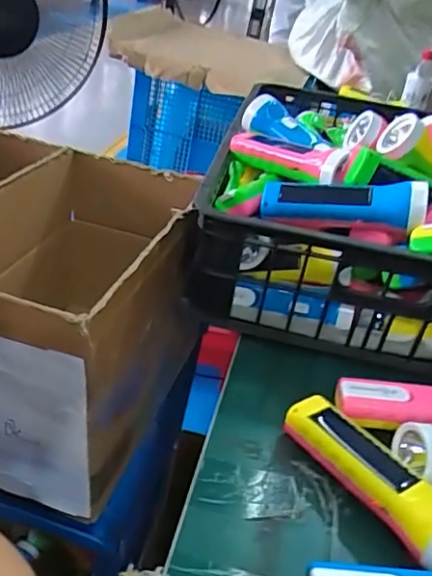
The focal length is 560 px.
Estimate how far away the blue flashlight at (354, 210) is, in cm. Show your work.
Endpoints: (259, 207), (427, 207)
Physical size ≈ 17.4 cm
Size in pixels = 427 - 259 = 168 px
Depth = focal length * physical size / size in pixels = 560 * 17.4 / 168 = 58.0 cm
